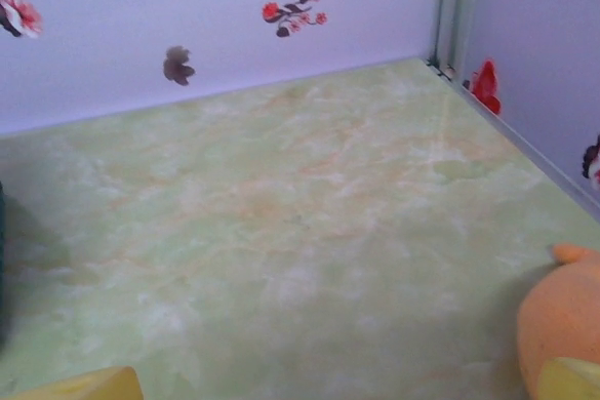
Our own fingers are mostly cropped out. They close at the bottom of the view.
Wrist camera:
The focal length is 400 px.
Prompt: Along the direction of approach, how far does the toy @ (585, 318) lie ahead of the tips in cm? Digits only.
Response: 5.8

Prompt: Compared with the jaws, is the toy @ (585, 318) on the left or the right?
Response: right

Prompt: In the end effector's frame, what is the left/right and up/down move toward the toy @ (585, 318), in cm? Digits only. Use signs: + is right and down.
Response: (9.9, 2.7)

